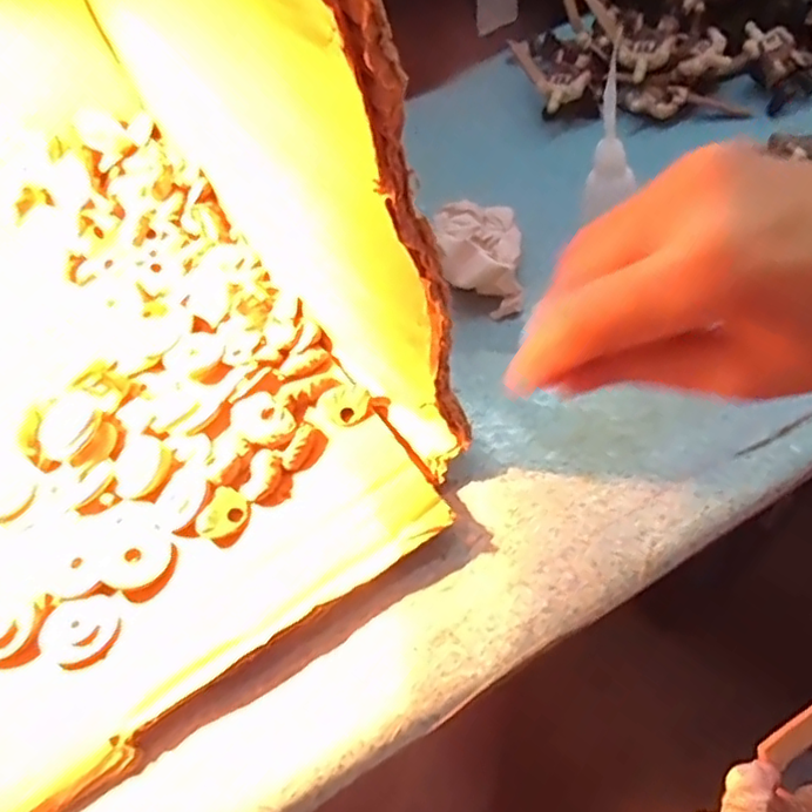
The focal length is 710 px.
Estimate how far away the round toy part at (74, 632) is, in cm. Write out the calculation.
Edges: (39, 632), (120, 632)
Real size: about 3.1 cm
Size in pixels = 120 - 39 = 81 px
Depth = focal length * real size / size in pixels = 710 * 3.1 / 81 = 27.2 cm
